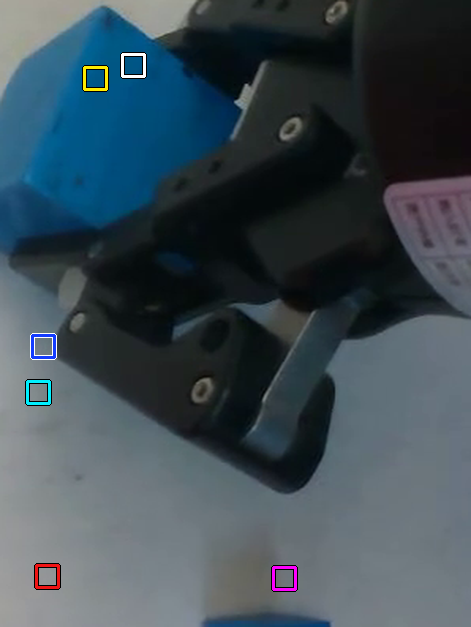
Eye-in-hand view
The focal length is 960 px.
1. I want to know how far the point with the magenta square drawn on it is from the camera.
Roughly 32.1 cm
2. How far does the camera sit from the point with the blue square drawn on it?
Roughly 27.8 cm
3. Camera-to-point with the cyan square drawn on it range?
Roughly 27.5 cm
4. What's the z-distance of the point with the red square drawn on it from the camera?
Roughly 27.0 cm
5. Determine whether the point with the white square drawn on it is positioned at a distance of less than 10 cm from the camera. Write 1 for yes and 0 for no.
0
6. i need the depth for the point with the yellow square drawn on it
Roughly 21.1 cm
